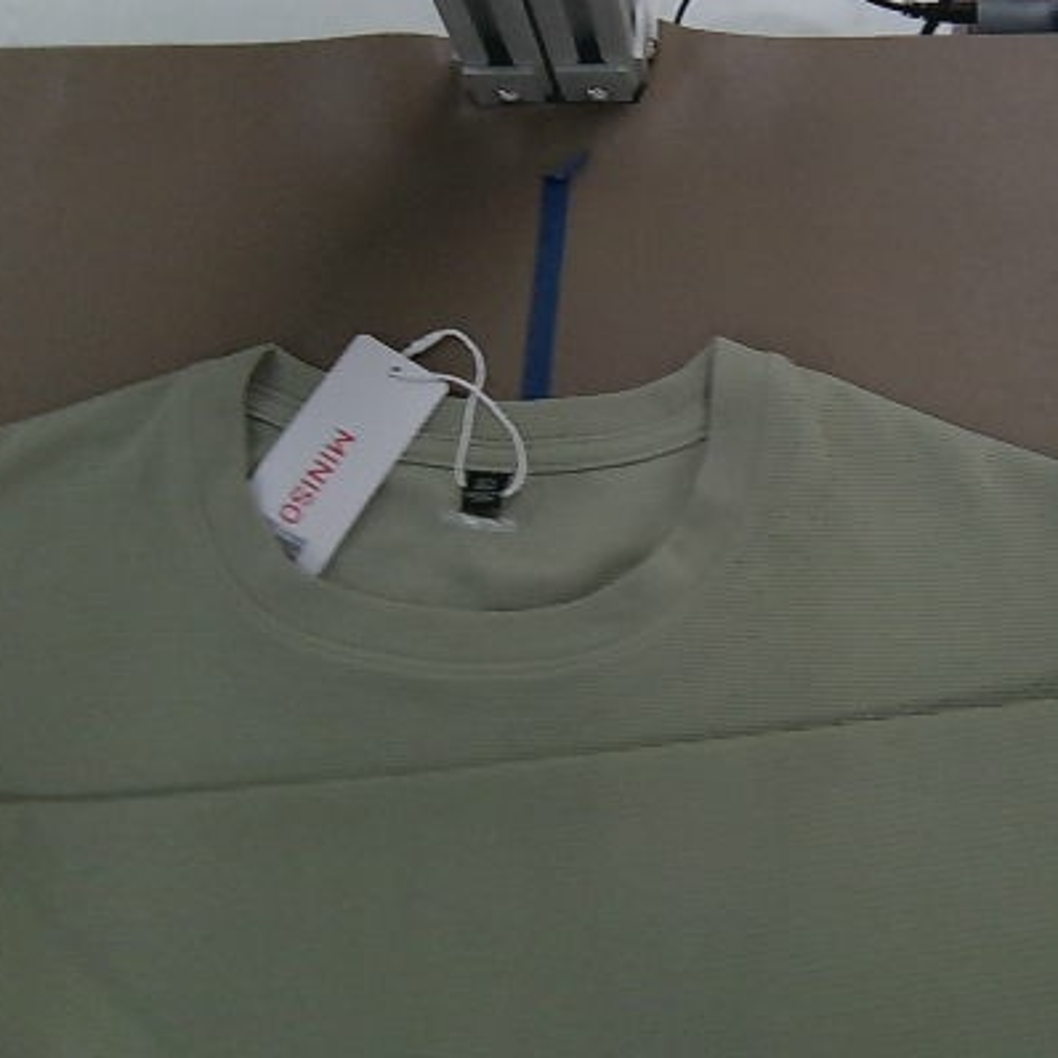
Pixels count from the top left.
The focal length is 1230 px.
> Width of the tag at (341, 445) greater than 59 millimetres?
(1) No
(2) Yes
(1)
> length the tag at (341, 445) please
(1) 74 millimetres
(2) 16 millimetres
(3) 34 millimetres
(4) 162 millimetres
(1)
